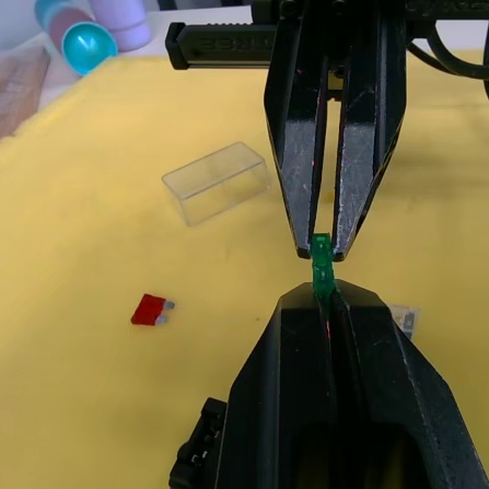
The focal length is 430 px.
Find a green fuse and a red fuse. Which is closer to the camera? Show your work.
Green fuse: at (323, 266), depth ≈ 9.0 cm
Red fuse: at (152, 312), depth ≈ 22.9 cm
Depths: 9.0 < 22.9
Answer: green fuse
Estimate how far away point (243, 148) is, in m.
0.321
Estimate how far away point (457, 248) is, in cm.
22.9
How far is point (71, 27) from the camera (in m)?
0.518
